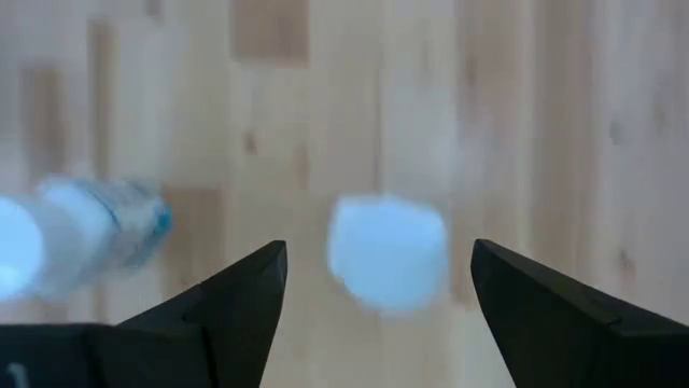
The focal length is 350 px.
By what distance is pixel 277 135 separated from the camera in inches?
8.24

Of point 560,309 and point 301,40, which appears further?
point 301,40

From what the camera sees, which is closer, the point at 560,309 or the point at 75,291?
the point at 560,309

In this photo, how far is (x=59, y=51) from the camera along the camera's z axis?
212mm

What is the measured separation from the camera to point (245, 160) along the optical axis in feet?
0.690

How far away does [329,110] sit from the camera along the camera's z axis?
0.208 metres

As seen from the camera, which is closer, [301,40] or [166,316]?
[166,316]

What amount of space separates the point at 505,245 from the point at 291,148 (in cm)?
14.0

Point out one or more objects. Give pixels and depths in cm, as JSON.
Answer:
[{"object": "white-capped bottle", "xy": [108, 229], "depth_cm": 15.7}, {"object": "blue label", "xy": [134, 219], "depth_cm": 17.4}]

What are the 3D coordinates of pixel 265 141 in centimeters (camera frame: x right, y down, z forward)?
(-5.1, -3.3, 21.0)

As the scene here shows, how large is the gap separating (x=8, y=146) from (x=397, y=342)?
10.57 inches

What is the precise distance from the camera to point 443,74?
20.6cm

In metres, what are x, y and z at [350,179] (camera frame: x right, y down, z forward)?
(0.000, -0.011, 0.208)

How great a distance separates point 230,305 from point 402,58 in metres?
0.181

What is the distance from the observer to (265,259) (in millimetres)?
88

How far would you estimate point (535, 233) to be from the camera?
0.675 ft

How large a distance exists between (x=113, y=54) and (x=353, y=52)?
0.482ft

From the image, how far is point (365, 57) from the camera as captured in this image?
0.679ft
